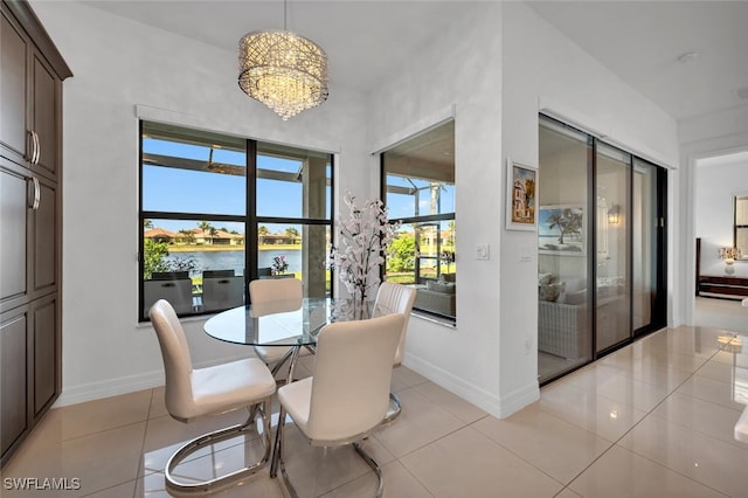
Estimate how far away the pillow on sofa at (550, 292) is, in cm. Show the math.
Endpoints: (538, 291), (564, 291)
True span ≈ 25.2 cm
Span in the image = 564 - 538 = 26 px
Focal length ≈ 310 px
Depth = focal length * true span / span in the image = 310 * 25.2 / 26 = 300.5 cm
